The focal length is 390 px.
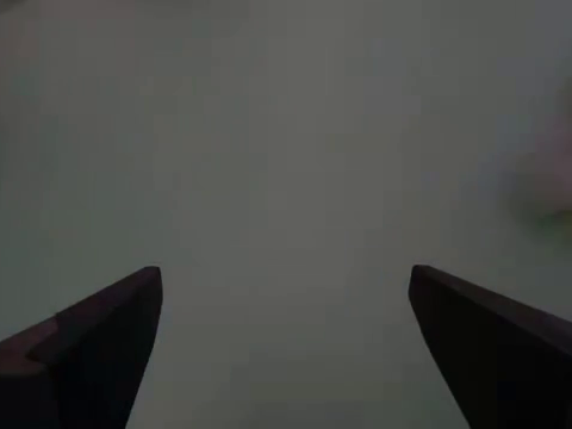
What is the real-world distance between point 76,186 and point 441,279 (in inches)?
8.77

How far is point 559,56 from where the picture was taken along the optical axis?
0.214 m

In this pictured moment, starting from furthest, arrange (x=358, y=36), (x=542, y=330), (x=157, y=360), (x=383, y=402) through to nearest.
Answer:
(x=358, y=36), (x=157, y=360), (x=383, y=402), (x=542, y=330)

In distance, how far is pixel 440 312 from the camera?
9.5 centimetres

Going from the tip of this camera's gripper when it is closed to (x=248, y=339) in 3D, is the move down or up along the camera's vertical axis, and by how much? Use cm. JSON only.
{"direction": "down", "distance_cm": 3.5}

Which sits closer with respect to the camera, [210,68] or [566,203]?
[566,203]

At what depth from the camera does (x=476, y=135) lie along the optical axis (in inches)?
7.89

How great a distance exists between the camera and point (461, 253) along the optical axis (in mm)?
173

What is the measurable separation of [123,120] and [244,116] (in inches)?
3.48

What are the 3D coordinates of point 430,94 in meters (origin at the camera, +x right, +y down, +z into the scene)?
(0.078, -0.065, 0.218)

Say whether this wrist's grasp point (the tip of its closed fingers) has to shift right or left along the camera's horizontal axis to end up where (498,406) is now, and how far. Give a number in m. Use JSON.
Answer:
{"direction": "right", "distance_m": 0.041}

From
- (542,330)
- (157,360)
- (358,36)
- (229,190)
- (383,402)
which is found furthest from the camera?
(358,36)

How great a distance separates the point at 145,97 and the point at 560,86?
0.243m

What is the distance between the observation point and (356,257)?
0.180 meters

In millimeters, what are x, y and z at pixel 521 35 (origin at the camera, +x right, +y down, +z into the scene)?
(130, -100, 226)

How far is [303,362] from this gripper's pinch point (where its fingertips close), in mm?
68

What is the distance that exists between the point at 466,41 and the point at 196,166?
17.3 cm

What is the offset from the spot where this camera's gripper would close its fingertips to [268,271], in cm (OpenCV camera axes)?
(-0.9, 0.7, 7.5)

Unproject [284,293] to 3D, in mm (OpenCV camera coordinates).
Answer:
(-1, 36, 178)

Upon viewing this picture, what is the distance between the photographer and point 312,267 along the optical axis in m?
0.182

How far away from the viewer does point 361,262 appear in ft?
0.588

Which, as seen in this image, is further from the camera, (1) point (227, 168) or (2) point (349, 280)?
(1) point (227, 168)

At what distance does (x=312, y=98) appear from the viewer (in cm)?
23.3

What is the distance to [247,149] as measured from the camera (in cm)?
22.3

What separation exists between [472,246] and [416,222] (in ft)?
0.082

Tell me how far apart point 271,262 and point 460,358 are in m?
0.109

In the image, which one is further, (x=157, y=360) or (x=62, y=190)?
(x=62, y=190)
